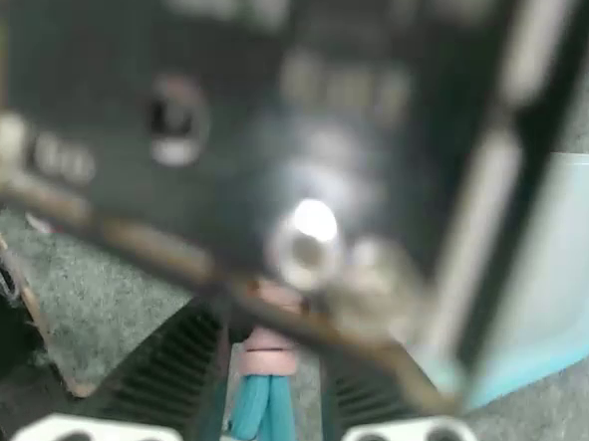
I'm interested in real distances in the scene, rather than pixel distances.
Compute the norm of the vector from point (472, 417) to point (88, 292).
9.5 in
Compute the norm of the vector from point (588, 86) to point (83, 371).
13.4 in
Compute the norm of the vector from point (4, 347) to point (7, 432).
2.1 in
